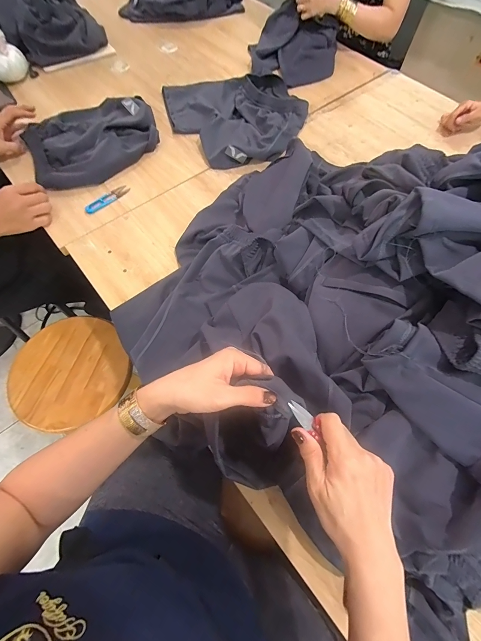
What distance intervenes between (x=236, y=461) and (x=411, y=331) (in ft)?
0.887

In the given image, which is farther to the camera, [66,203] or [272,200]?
[66,203]

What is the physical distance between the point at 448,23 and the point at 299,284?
1.922 meters

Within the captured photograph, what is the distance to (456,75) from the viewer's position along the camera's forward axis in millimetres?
1493

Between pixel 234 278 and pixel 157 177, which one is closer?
pixel 234 278

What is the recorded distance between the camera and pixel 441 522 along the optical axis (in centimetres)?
31.4

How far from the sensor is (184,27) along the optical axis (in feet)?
3.522

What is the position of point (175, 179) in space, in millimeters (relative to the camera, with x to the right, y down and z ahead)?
(-168, -364, 748)

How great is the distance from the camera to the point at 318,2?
2.918 feet

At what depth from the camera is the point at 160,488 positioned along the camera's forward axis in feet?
1.402

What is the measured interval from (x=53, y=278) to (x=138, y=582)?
744 millimetres

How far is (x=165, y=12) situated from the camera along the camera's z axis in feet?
3.460

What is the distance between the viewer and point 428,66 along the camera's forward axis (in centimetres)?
155.7

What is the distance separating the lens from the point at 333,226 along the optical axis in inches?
18.65

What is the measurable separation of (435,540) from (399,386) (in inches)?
6.22

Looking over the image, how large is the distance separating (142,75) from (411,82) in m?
0.867

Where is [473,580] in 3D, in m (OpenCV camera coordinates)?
(0.272, 0.304, 0.338)

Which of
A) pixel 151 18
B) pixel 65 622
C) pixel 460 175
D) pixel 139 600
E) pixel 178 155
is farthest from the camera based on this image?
pixel 151 18

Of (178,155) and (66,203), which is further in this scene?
(178,155)

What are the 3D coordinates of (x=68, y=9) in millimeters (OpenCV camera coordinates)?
(-552, -997, 928)

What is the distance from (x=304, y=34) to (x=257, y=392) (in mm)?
1231

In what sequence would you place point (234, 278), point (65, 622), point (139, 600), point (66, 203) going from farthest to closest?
point (66, 203)
point (234, 278)
point (139, 600)
point (65, 622)

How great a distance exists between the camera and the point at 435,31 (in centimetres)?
146.3
